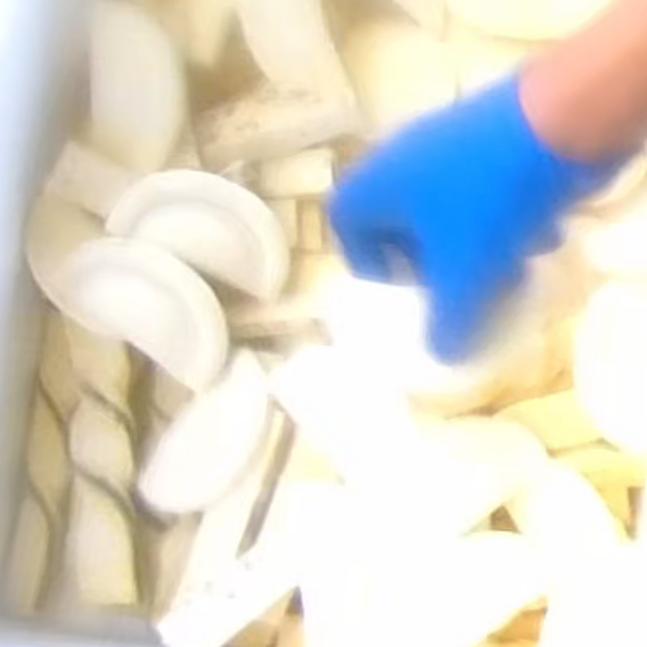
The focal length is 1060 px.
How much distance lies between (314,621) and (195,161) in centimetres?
22.6

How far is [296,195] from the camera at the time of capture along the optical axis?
541 millimetres

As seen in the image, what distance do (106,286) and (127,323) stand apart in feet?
0.064

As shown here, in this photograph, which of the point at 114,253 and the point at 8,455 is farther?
the point at 8,455

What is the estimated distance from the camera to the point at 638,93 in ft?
1.135

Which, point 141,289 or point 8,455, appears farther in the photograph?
point 8,455

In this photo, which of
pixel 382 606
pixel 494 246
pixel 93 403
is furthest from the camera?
pixel 93 403

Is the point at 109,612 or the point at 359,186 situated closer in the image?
the point at 359,186

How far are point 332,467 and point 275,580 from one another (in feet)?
0.183

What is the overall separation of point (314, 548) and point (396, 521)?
39mm

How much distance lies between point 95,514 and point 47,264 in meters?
0.119

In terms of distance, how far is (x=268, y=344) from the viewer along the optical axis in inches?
20.62

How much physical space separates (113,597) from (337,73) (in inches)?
11.06

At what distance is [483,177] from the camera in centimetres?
39.5

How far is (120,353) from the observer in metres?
0.520

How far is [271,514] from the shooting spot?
486 mm

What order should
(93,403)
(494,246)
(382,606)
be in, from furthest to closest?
(93,403)
(382,606)
(494,246)

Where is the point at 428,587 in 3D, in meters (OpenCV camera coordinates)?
(0.047, 0.116, 0.470)

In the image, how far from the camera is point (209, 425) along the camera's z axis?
20.26 inches

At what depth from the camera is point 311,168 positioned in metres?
0.540

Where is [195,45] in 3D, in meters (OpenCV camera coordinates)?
(-0.065, -0.142, 0.545)

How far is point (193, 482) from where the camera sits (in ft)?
1.669

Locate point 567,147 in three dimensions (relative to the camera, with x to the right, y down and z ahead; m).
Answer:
(0.084, -0.061, 0.357)
